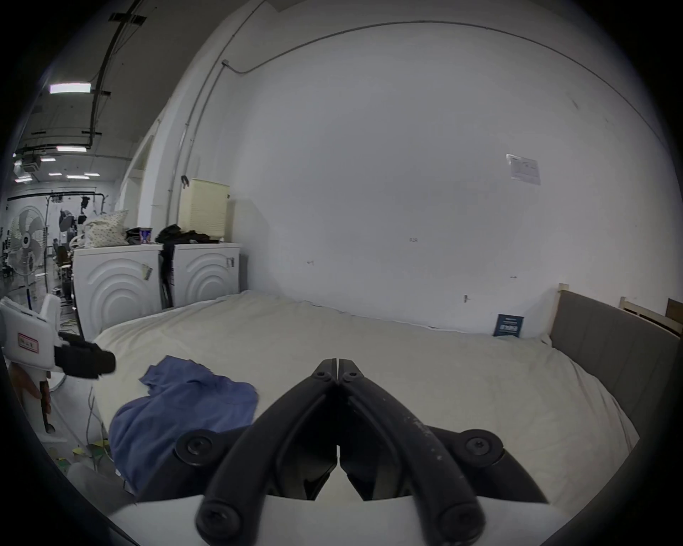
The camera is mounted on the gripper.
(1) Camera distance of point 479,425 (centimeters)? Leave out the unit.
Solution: 31.9
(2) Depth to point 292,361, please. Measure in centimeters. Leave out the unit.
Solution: 60.5
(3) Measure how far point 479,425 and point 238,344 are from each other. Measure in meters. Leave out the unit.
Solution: 0.791
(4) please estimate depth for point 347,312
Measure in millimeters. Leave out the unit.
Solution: 1156
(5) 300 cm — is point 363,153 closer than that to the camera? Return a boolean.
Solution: true
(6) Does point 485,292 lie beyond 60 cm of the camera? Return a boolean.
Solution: true
